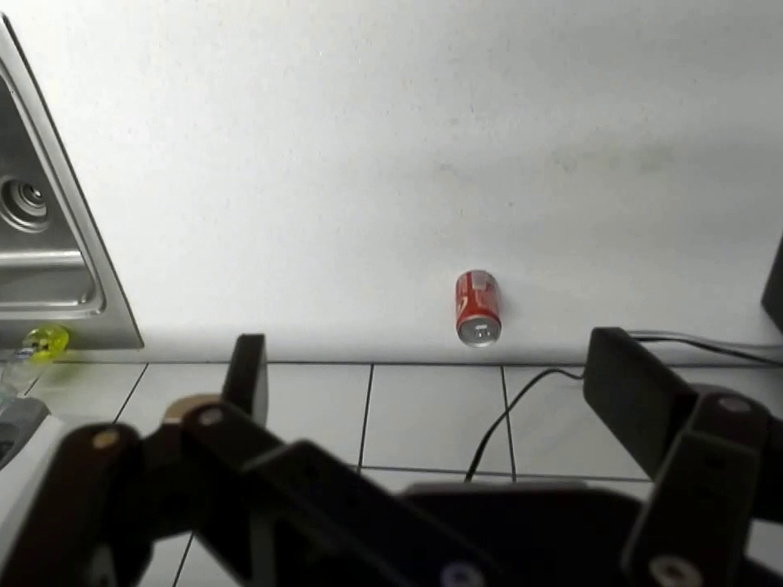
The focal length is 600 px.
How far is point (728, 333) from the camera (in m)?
0.799
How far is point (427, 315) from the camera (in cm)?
87.7
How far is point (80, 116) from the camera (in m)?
0.798
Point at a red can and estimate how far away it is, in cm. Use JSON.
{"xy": [478, 306], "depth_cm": 76.5}
